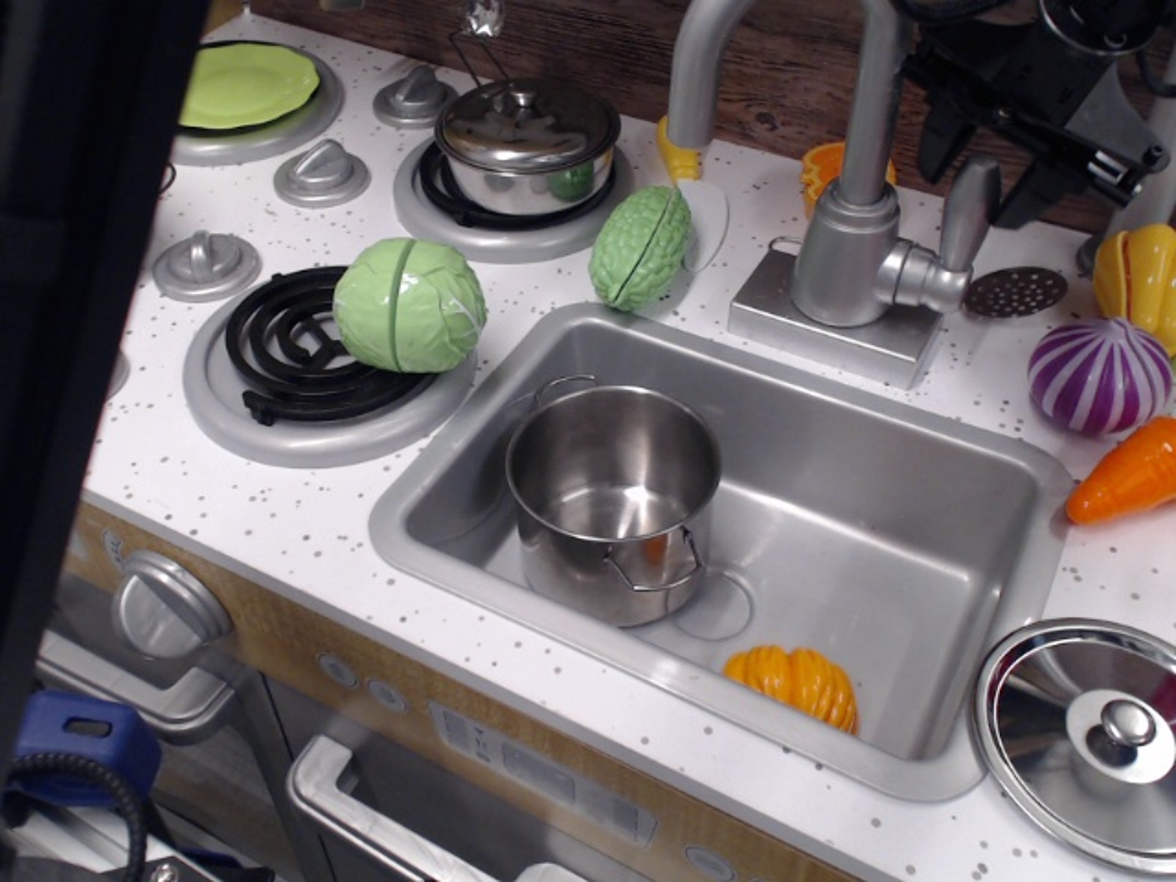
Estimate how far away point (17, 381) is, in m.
0.14
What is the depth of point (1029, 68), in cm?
39.4
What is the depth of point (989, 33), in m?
0.41
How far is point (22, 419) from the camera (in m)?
0.14
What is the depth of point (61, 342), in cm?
14.1
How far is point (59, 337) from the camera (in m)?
0.14
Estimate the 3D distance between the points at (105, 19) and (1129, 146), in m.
0.38
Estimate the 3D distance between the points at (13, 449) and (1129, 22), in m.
0.36
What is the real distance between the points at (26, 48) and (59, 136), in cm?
1.1
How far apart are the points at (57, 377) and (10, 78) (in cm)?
3.9
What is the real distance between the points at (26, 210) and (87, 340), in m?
0.02
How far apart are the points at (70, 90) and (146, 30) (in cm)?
1.1
